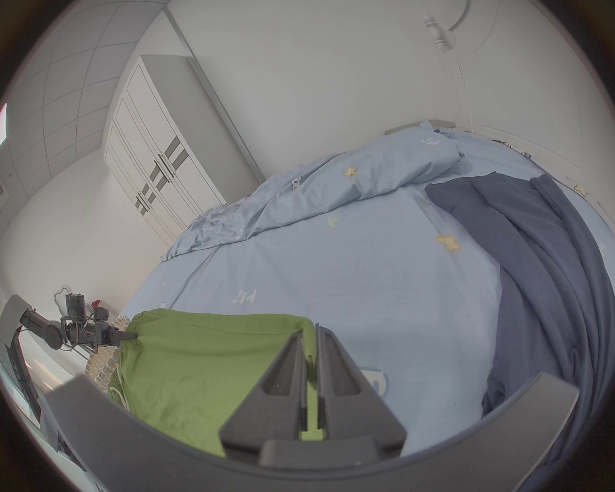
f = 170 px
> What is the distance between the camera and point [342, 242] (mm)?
The camera is 281 mm from point [342, 242].
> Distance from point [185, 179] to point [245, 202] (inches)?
approx 36.5 in
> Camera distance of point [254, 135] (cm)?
Roughly 125.1 cm.
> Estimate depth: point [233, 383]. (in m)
About 0.144 m from the camera.
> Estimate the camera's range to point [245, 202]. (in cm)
I'd say 63.0 cm.
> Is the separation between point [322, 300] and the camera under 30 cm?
Yes
